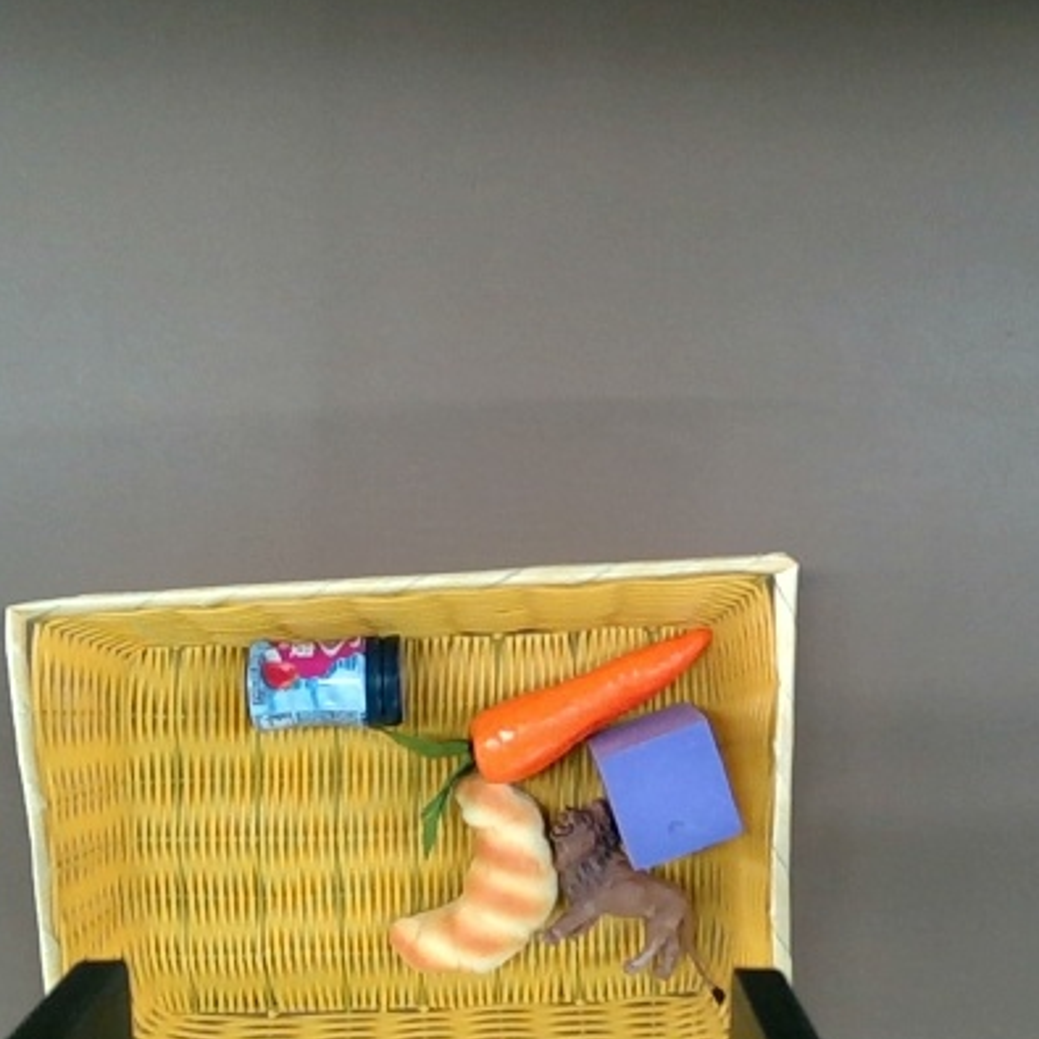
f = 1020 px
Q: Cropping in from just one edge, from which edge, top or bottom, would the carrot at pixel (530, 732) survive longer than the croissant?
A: Bottom
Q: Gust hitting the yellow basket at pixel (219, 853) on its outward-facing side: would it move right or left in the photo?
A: Right
